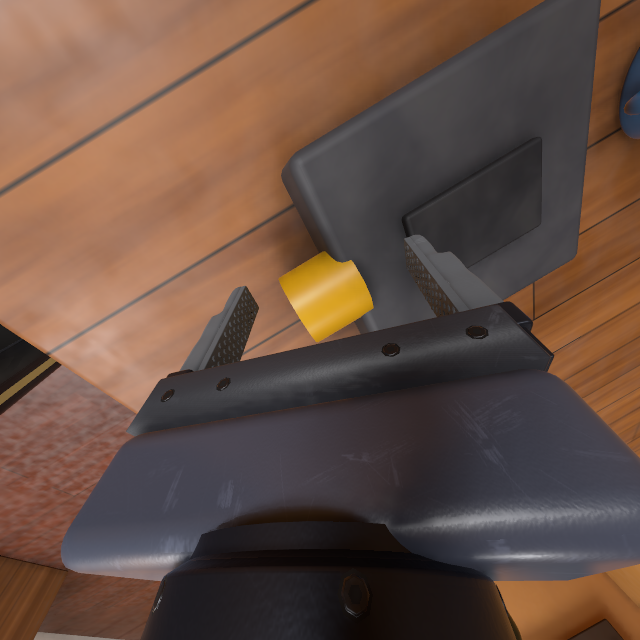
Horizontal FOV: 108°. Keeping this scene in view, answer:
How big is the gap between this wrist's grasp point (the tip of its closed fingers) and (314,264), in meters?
0.017

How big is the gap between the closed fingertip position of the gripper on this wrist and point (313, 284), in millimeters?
9

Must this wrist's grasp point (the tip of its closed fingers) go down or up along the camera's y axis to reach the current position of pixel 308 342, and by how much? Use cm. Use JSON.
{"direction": "down", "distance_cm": 5.2}

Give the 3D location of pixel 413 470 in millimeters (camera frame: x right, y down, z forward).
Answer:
(16, 25, 39)

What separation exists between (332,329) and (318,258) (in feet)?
0.172

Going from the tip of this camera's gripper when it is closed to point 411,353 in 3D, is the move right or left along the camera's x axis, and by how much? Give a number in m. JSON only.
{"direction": "right", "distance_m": 0.020}

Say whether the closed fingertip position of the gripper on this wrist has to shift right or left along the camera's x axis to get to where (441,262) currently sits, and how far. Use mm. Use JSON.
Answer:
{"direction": "right", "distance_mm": 52}

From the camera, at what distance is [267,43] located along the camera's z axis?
0.143 m

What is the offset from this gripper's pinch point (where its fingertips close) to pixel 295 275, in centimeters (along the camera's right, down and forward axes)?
(-2.0, -0.3, 1.2)

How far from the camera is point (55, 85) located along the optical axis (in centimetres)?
13.0

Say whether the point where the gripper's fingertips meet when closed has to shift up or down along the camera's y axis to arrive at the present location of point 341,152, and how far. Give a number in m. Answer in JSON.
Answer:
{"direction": "up", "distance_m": 0.064}

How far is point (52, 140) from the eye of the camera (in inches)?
5.47

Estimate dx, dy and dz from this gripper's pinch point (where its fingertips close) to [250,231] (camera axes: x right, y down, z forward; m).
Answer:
(-0.058, -0.042, 0.032)

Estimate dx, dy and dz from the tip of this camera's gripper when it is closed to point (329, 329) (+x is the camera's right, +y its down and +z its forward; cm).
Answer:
(0.4, 3.6, 1.7)

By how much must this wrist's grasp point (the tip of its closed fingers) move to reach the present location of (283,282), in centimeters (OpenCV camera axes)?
(-2.8, 0.2, 1.2)

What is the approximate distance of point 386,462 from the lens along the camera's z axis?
0.041m

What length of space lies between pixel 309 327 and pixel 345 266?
0.048 meters

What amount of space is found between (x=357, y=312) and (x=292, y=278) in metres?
0.053

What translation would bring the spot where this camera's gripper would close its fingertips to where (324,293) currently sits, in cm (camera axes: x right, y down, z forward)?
(0.0, 1.1, 0.3)

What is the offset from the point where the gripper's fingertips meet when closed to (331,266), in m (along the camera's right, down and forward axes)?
(0.005, -0.008, 0.005)
